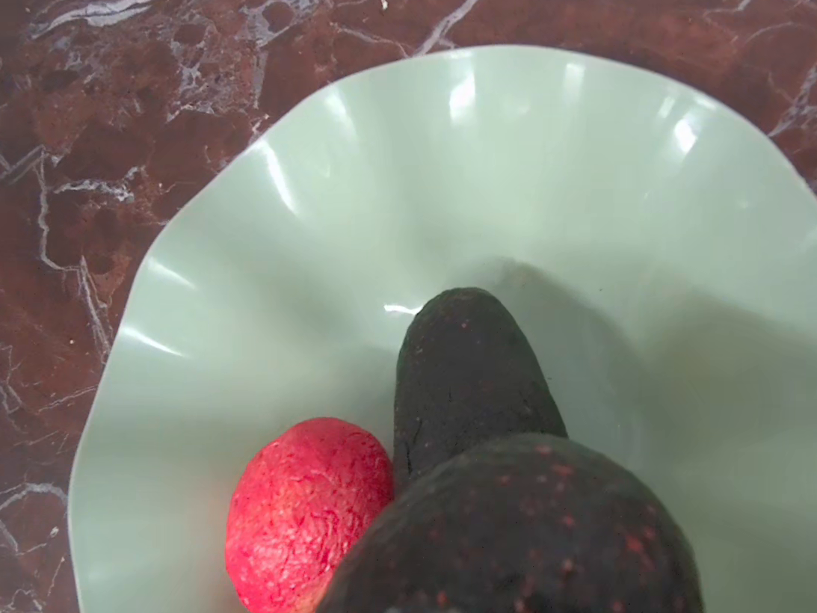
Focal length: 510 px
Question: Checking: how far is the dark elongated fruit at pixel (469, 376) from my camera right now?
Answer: Approx. 139 mm

